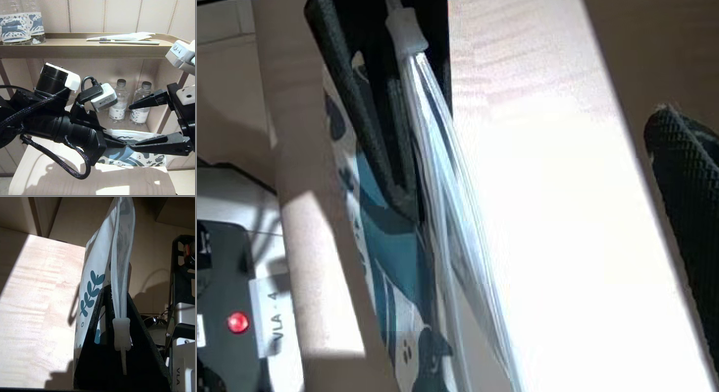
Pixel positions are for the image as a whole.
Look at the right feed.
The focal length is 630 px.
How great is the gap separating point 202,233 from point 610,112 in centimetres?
64.1

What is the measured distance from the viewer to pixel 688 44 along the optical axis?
419 millimetres

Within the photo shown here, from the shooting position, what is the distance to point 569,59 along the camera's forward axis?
40.3cm

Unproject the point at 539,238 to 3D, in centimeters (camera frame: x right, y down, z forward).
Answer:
(4.3, 2.3, 37.0)

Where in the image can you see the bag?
(433, 350)

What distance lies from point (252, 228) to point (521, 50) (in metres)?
0.559

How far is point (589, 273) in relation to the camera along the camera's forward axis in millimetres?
369

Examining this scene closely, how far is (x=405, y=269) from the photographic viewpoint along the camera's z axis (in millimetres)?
201

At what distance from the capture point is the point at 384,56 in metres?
0.172

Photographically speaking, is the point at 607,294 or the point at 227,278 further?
the point at 227,278

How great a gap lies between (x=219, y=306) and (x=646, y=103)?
0.633 meters

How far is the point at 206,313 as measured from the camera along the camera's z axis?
816 mm

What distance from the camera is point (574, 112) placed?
1.292 feet

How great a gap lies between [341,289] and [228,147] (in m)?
0.871

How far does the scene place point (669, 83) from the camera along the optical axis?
0.409 m

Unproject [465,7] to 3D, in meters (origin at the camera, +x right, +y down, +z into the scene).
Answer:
(0.003, -0.121, 0.402)

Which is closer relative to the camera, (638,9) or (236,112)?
(638,9)

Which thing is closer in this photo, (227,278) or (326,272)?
(326,272)
